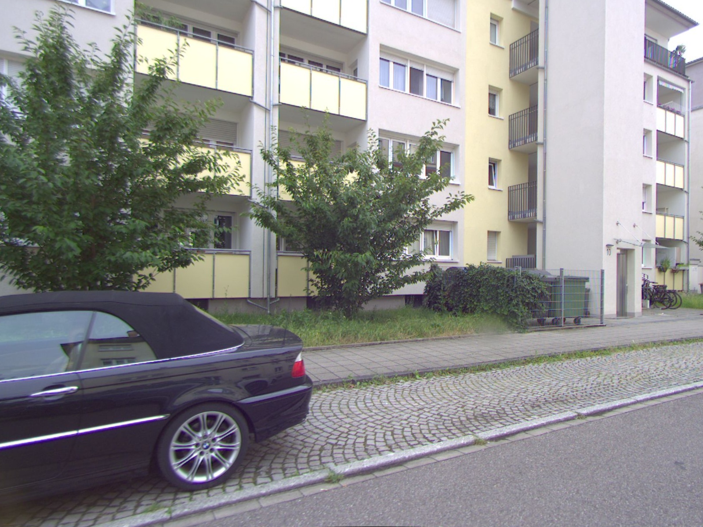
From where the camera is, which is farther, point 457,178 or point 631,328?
point 457,178

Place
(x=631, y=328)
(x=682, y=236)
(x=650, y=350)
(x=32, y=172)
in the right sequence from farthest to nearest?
1. (x=682, y=236)
2. (x=631, y=328)
3. (x=650, y=350)
4. (x=32, y=172)

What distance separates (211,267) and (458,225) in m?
8.89

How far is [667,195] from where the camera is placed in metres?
24.1

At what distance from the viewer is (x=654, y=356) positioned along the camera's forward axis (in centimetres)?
780

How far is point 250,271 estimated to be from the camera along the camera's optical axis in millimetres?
12518

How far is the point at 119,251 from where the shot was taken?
699 centimetres

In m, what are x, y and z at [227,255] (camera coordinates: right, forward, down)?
(-3.43, 12.28, -0.20)

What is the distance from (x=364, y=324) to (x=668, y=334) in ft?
24.0

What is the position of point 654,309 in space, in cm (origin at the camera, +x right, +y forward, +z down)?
(1111, 1520, 161)

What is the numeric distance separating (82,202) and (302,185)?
196 inches

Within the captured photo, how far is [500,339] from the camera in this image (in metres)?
8.64

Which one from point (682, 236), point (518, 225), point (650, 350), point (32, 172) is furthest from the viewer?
point (682, 236)

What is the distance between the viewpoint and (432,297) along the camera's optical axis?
12.9 meters

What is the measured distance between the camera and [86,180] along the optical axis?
7.15m

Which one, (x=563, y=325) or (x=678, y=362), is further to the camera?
(x=563, y=325)

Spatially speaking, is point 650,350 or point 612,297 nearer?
point 650,350

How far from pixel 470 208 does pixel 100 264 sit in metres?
12.5

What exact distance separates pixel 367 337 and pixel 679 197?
944 inches

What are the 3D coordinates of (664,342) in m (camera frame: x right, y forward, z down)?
(7.03, 9.28, 1.69)

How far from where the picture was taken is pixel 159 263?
8.56 m

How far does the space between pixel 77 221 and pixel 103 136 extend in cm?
141

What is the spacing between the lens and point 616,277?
48.0ft
